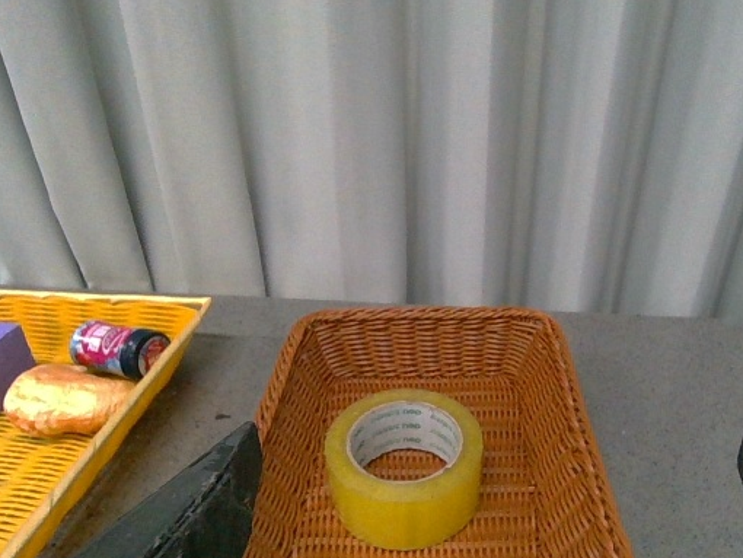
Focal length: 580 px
Find the gripper-frame vertical offset from the pointing axis to the tape near (404, 466). Measure in centimeters. Answer in JSON. Count up as positive.
Answer:
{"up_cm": -26.7}
From the tips of the fingers, how far forward along the approach axis is the tape near (404, 466), in centimeters? Answer in JSON.
Answer:
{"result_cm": 25.6}
Distance from the jaw tips to the basket near (586, 433) along the approach axis, in centimeters? Answer in JSON.
Answer:
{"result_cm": 23.1}
Side offset from my fingertips to the tape near (404, 466), in centimeters? Answer in JSON. Positive means right.
Answer:
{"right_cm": -3.7}
how far left-right is the basket near (586, 433) relative to the hand
Measure in centimeters. Answer in JSON. Use signs: + is right.
Answer:
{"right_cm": 9.3}
